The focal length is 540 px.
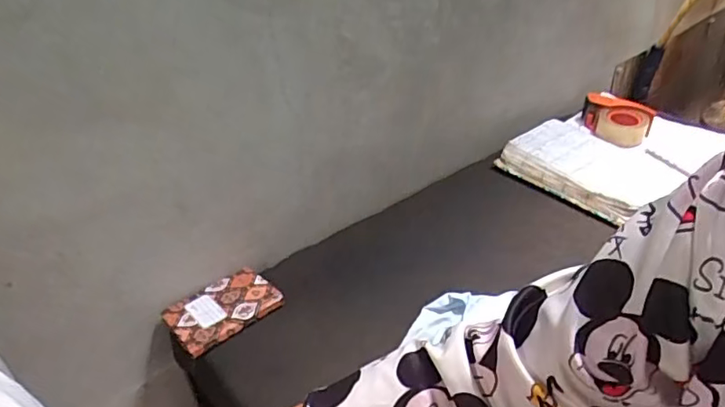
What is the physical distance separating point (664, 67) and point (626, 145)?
529mm

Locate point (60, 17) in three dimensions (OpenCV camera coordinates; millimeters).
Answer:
(-331, -204, 593)

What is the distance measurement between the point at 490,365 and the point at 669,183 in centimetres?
89.0

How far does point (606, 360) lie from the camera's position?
0.974 ft

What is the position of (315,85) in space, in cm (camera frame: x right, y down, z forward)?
(-7.3, -18.6, 84.7)

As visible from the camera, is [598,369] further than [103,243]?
No

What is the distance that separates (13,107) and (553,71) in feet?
3.73

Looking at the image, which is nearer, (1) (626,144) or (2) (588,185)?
(2) (588,185)

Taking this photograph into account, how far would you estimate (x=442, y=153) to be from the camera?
1116 mm

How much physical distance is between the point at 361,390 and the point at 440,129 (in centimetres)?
76.7

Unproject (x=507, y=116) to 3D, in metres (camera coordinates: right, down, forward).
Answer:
(0.332, -0.200, 1.236)

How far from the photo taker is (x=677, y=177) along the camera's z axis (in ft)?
3.48

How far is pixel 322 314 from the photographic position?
0.82 metres

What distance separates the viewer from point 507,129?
49.46 inches

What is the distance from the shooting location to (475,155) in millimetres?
1218

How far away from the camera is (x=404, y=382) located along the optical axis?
1.228 feet

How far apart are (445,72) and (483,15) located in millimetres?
124

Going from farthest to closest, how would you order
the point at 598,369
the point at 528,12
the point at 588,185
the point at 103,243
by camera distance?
1. the point at 528,12
2. the point at 588,185
3. the point at 103,243
4. the point at 598,369

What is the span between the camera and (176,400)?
0.90 metres

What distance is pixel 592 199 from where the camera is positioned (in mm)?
990

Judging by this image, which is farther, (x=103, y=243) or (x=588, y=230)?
(x=588, y=230)

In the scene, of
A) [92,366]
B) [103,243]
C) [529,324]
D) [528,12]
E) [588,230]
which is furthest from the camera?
[528,12]

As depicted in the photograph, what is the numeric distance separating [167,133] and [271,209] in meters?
0.23
